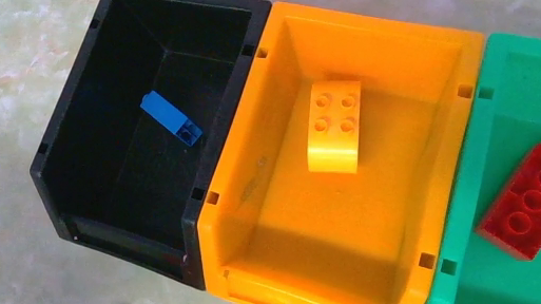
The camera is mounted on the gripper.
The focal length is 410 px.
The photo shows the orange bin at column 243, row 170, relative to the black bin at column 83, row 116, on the right.
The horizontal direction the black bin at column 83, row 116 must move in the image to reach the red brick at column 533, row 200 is right.
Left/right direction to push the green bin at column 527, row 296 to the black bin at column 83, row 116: left.
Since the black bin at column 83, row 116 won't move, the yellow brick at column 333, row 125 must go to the left in the image to meet it.
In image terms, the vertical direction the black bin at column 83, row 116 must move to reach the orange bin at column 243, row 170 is down.
